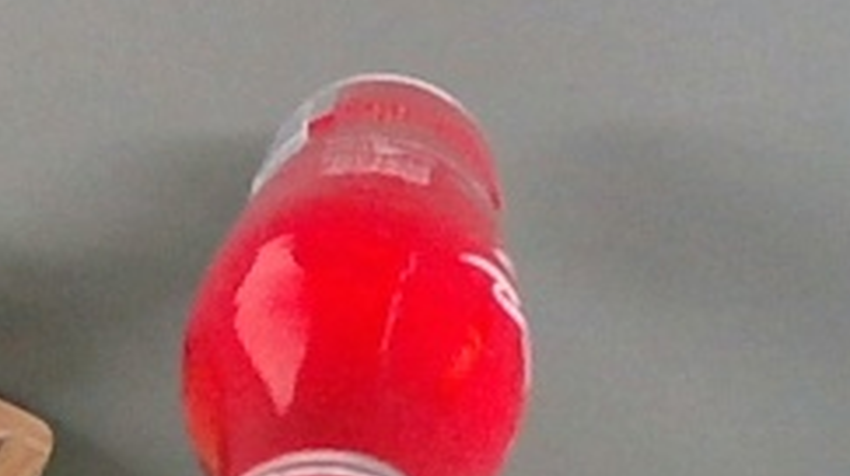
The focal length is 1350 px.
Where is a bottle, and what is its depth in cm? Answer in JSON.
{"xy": [358, 358], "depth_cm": 17.5}
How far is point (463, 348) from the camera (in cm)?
18.5
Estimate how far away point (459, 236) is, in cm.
19.9
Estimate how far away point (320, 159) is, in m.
0.23
